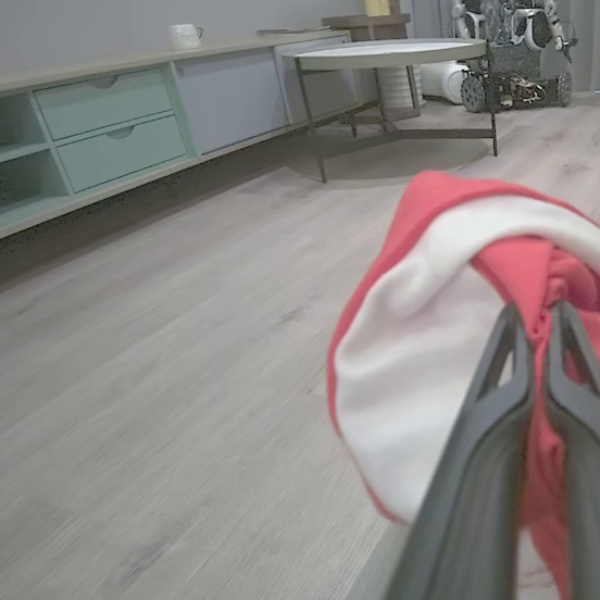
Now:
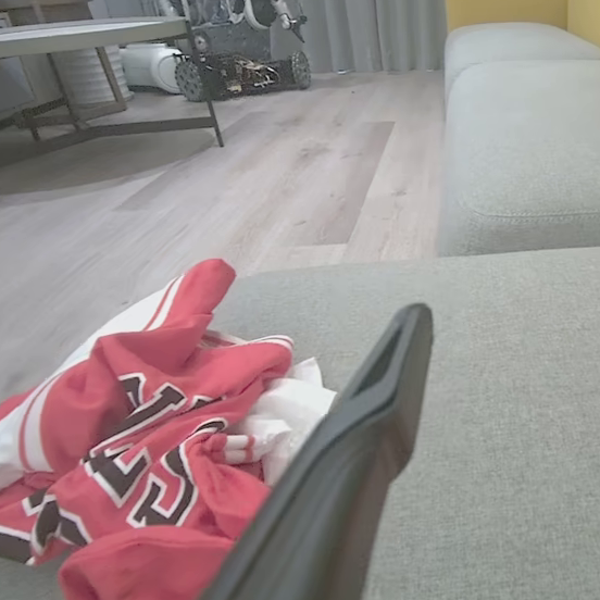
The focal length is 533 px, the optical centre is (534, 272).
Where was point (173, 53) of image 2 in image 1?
[462, 69]
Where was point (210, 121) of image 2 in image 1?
[490, 132]
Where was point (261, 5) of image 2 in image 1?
[540, 28]
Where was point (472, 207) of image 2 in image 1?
out of view
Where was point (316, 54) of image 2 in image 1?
[579, 74]
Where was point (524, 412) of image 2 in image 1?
out of view
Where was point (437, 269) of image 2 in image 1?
out of view
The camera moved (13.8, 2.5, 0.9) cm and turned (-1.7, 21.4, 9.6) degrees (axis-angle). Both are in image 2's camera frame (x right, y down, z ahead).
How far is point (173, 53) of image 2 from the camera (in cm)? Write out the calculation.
Same point in image 1: (462, 69)
Lens distortion: too large to triangulate
Estimated depth ~ 276.3 cm
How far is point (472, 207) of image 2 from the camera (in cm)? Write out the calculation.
Same point in image 1: out of view, so can't triangulate
Estimated depth ~ 68.5 cm
